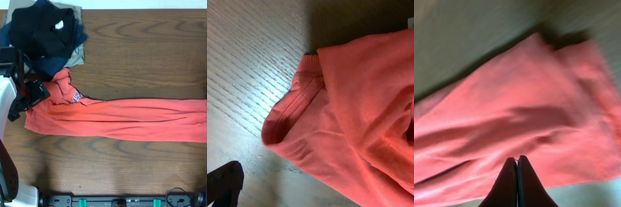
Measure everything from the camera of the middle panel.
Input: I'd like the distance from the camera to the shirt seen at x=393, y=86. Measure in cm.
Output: The depth is 12.4 cm.
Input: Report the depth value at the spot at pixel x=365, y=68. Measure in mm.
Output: Roughly 127 mm from the viewpoint.
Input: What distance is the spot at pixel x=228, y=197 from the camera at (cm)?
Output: Somewhere near 8.8 cm.
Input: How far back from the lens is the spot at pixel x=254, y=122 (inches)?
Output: The depth is 7.4 in.
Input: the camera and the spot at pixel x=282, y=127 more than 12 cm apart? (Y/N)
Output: Y
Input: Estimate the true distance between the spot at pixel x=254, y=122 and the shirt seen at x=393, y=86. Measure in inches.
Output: That's roughly 5.2 in.
